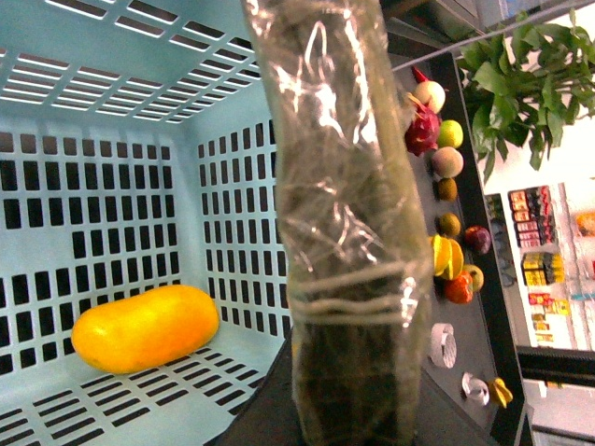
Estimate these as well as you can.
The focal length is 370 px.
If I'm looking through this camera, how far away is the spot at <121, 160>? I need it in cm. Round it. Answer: 32 centimetres
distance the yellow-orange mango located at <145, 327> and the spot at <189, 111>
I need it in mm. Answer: 184 millimetres
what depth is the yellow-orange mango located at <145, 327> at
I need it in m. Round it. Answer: 0.28 metres
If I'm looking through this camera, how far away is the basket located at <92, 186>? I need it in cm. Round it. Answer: 30 centimetres
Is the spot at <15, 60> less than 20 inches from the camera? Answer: yes
